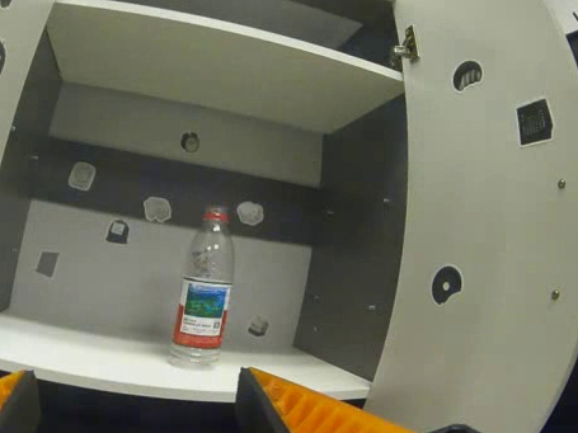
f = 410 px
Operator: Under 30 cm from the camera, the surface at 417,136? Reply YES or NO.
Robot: NO
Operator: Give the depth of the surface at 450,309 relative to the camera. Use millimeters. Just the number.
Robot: 385
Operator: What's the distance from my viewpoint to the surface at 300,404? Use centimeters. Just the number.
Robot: 13
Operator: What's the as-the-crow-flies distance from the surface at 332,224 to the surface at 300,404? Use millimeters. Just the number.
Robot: 539
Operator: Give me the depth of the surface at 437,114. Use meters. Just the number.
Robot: 0.45
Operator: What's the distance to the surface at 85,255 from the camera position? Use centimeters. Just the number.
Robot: 54
